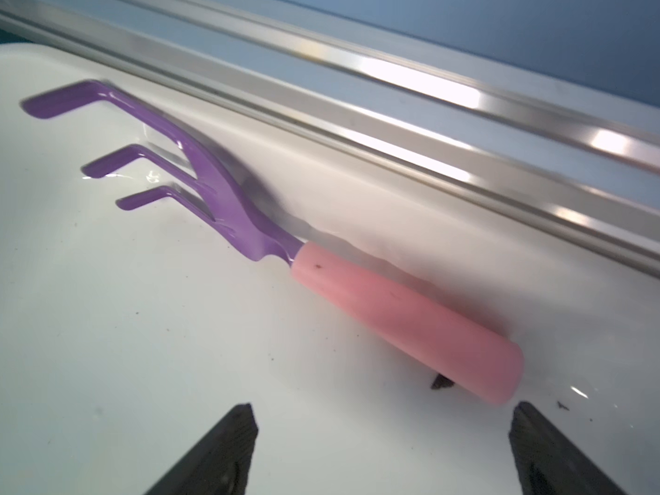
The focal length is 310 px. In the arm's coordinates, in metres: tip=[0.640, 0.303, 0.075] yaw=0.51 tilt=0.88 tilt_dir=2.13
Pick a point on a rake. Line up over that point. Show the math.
Rake: pixel (316, 275)
Where the gripper would land: (382, 425)
Offset right in the image ≈ -0.029 m
Offset up in the image ≈ 0.057 m
Image right, in the arm's axes = (cos(yaw), sin(yaw)) = (cos(0.51), sin(0.51)) = (0.873, 0.488)
Image up, in the arm's axes = (-sin(yaw), cos(yaw)) = (-0.488, 0.873)
Move = offset right * image right + offset up * image up = -0.029 * (0.873, 0.488) + 0.057 * (-0.488, 0.873) = (-0.053, 0.036) m
Goal = tip + move = (0.640, 0.303) + (-0.053, 0.036) = (0.587, 0.339) m
Distance to move = sqrt((-0.053)^2 + 0.036^2) = 0.064 m
Lined up to begin with (within 0.02 m)? 0.064 >= 0.02, so no
